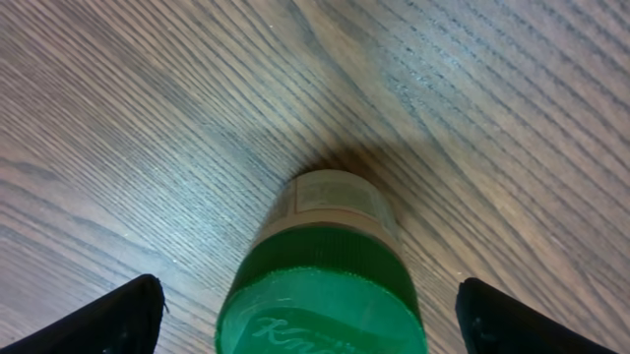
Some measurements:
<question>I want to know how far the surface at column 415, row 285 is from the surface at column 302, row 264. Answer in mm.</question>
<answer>about 121 mm</answer>
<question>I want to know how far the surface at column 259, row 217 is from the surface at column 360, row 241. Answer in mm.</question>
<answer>about 91 mm</answer>
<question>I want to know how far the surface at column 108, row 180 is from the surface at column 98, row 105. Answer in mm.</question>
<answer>about 42 mm</answer>
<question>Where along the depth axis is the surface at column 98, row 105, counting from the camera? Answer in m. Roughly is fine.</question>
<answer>about 0.17 m</answer>
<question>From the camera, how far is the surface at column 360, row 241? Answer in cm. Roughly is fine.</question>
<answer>about 10 cm</answer>
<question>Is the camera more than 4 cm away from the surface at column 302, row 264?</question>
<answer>yes</answer>
